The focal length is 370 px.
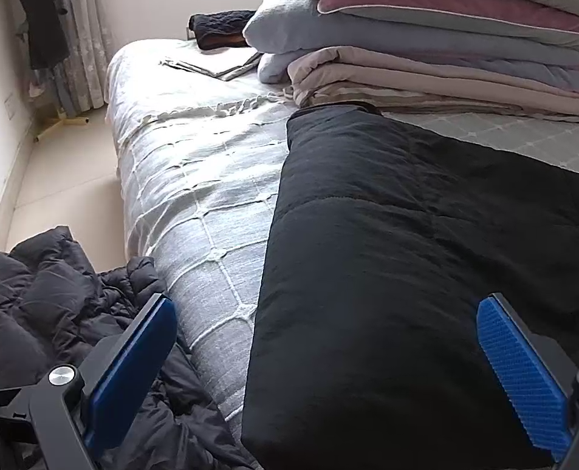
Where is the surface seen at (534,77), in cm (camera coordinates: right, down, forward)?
(45.2, -28.5, 54.4)

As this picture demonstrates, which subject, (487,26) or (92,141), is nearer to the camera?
(487,26)

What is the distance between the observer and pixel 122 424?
7.6 cm

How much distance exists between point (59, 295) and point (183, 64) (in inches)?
29.68

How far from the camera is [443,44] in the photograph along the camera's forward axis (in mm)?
560

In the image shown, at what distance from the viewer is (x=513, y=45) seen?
547 millimetres

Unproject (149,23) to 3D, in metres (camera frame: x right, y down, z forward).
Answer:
(-0.739, -1.045, 1.597)

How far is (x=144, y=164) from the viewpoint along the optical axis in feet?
1.646

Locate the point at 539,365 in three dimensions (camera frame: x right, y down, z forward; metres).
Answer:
(0.057, 0.033, 0.070)

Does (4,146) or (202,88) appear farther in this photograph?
(4,146)

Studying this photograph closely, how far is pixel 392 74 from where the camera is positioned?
1.883 ft

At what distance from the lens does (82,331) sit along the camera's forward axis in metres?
0.229

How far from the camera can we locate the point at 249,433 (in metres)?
0.151

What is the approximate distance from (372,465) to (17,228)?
4.944 ft

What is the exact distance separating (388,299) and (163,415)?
142 mm

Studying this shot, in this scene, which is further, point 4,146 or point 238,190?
point 4,146

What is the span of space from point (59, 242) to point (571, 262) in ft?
1.340

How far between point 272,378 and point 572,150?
658 millimetres

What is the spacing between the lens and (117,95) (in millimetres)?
779

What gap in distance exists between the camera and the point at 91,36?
1380 millimetres

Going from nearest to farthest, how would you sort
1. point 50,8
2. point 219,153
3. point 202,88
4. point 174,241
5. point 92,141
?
point 174,241, point 219,153, point 202,88, point 50,8, point 92,141

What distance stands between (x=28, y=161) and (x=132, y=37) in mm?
800

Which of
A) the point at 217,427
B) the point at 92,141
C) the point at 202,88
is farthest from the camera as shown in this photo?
the point at 92,141
